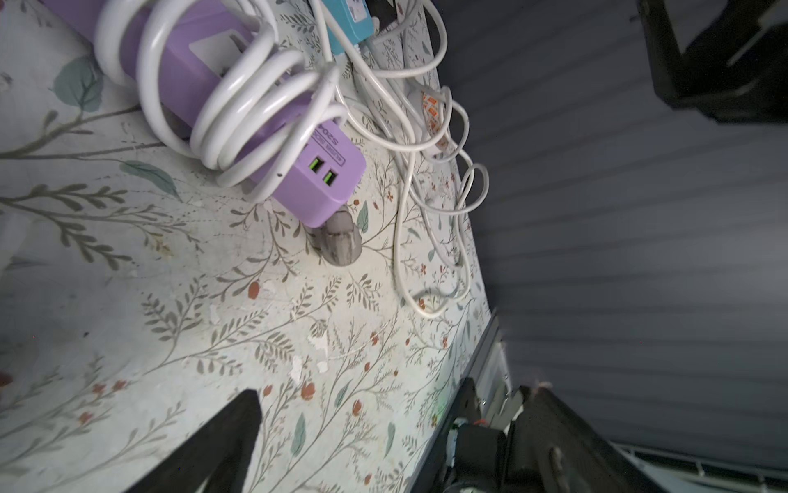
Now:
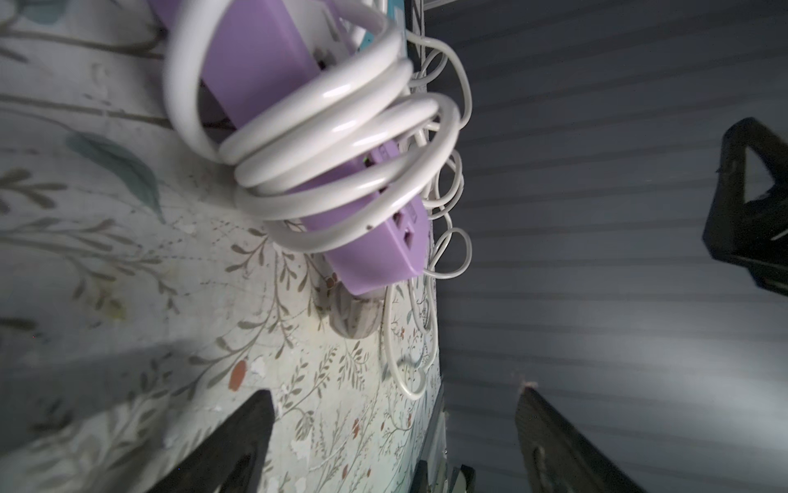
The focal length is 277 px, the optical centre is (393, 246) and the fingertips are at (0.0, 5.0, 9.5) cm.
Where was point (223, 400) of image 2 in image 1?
[245, 304]
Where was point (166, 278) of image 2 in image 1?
[191, 233]
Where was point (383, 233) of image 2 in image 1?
[301, 178]
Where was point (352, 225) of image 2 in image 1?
[270, 176]
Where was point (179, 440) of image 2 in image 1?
[220, 322]
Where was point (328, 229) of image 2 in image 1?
[260, 182]
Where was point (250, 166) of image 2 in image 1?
[205, 156]
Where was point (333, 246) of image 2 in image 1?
[267, 194]
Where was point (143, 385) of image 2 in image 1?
[191, 290]
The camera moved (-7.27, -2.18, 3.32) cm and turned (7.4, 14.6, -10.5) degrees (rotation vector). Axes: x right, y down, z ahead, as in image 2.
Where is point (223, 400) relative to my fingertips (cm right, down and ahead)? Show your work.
In image 1: (245, 304)
Lens distortion: small
With the camera's turn undone = (245, 304) rotated by (-7.4, -14.6, 10.5) degrees = (115, 316)
Disparity in x = 115 - 223 = -108 px
Pixels from centre = 115 - 393 = -278 px
Depth = (focal length * move right - pixels from centre * move ahead) / disparity = (277 * (-7.27) - (-278) * 3.32) / (-108) = (-2013.79 - (-922.96)) / (-108) = -1090.83 / (-108) = 10.1 cm
Right of the camera ≈ -6.3 cm
Down from the camera ≈ 5.3 cm
From the fingertips = (right, down, depth) - fingertips = (-6.3, 5.3, 10.1) - (0.0, 5.0, 9.5) = (-6.3, 0.3, 0.6) cm
Is that point where the fingertips would close? no
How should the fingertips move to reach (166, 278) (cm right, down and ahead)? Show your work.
In image 1: (191, 233)
Lens distortion: small
With the camera's turn undone = (191, 233) rotated by (-7.4, -14.6, 10.5) degrees = (62, 216)
Disparity in x = 62 - 166 = -104 px
Pixels from centre = 62 - 393 = -331 px
Depth = (focal length * move right - pixels from centre * move ahead) / disparity = (277 * (-7.27) - (-331) * 3.32) / (-104) = (-2013.79 - (-1098.92)) / (-104) = -914.87 / (-104) = 8.8 cm
Right of the camera = (x - centre x) * depth / focal length = (166 - 393) * 8.8 / 277 = -7.2 cm
Down from the camera = (y - centre y) * depth / focal length = (278 - 246) * 8.8 / 277 = 1.0 cm
From the fingertips = (right, down, depth) - fingertips = (-7.2, 1.0, 8.8) - (0.0, 5.0, 9.5) = (-7.2, -4.0, -0.7) cm
Is that point where the fingertips would close? no
